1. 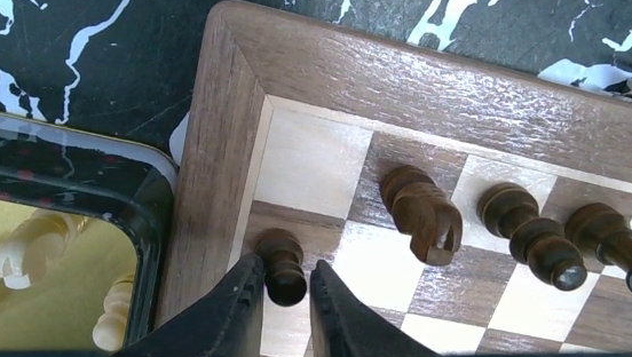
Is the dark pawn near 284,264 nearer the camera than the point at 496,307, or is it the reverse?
Pretty sure it's the dark pawn near 284,264.
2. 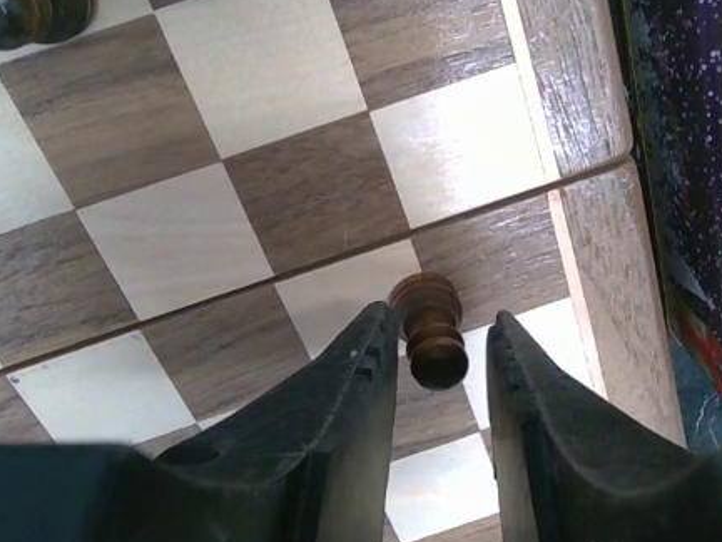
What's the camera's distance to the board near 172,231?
That's 15.3 cm.
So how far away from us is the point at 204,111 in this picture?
Estimated at 14.2 cm.
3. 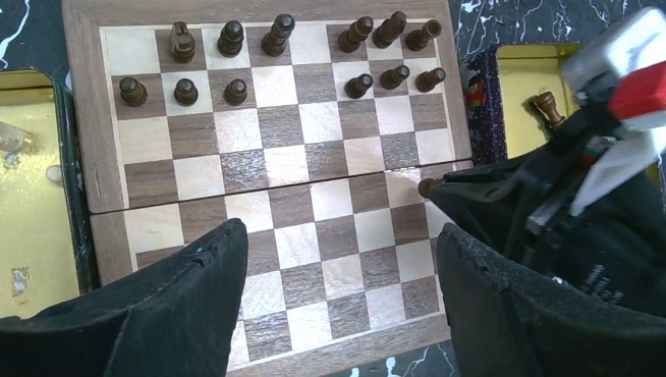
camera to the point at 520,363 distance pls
It's 7.7 cm away.
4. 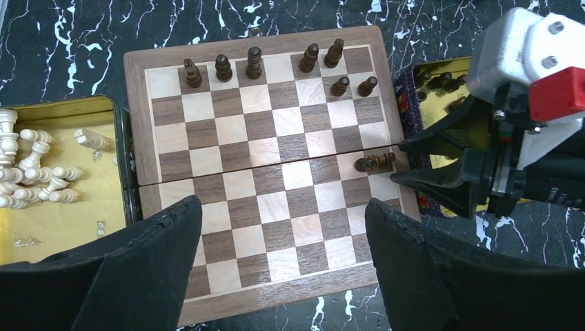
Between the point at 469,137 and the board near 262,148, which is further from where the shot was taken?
The board near 262,148 is deeper.
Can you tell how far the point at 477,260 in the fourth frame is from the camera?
The camera is 7.1 cm from the point at 477,260 in the fourth frame.
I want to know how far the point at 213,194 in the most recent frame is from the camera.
That's 30.6 cm.
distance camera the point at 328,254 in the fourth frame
Roughly 31.4 cm.
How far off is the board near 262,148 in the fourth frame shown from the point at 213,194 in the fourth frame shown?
The distance is about 7.0 cm.
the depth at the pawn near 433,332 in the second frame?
14.6 cm or so.
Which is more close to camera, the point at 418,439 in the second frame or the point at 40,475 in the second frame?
The point at 40,475 in the second frame.
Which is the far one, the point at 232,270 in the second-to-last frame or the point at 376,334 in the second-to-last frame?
The point at 376,334 in the second-to-last frame is farther.
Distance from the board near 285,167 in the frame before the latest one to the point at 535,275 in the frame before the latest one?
~24.3 cm
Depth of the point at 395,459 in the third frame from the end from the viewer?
The depth is 18.5 cm.
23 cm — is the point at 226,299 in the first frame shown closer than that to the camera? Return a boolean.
true
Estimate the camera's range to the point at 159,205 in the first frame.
14.7 cm, roughly.
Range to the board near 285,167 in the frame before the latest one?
Roughly 32.3 cm from the viewpoint.
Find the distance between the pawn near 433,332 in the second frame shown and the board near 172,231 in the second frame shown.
That's roughly 5.7 cm.
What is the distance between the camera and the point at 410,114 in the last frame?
Around 32.6 cm.
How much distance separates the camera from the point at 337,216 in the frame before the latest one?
33.3 cm or so.
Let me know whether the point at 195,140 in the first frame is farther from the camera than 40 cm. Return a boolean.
false
